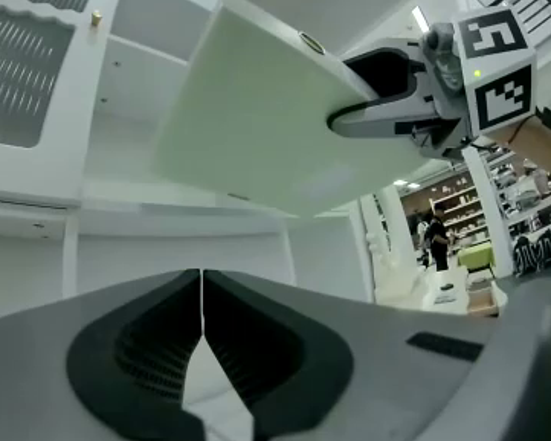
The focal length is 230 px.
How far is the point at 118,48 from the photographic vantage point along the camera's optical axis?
27.0 centimetres

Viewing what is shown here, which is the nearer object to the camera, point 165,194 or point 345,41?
point 165,194

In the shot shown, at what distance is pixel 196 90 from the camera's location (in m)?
0.161

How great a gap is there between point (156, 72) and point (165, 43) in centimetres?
32.7

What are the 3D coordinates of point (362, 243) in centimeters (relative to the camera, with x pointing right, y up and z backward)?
(48.7, -13.6, -136.3)

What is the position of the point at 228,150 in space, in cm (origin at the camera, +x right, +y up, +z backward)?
(-4.8, 7.4, -23.3)

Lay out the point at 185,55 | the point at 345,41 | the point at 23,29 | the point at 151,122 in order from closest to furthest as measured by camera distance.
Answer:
the point at 23,29 < the point at 151,122 < the point at 185,55 < the point at 345,41

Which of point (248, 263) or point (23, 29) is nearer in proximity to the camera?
point (23, 29)

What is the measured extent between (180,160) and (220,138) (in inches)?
2.24

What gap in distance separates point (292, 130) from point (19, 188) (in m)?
0.296

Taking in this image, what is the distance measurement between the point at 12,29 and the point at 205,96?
34.7 cm

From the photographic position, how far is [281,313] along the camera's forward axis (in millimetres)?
80

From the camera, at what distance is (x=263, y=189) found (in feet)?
1.054

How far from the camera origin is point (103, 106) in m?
0.396

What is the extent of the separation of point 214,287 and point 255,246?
642mm

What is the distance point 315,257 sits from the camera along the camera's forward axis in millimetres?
814

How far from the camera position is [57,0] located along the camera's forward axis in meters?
0.154

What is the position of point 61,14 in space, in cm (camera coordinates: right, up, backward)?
(-32.5, 32.0, -16.2)

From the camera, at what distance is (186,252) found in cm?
55.3

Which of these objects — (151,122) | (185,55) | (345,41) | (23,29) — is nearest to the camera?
(23,29)

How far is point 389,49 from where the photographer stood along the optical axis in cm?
20.3

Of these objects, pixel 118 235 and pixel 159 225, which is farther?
pixel 118 235

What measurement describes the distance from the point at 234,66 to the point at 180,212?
0.747ft
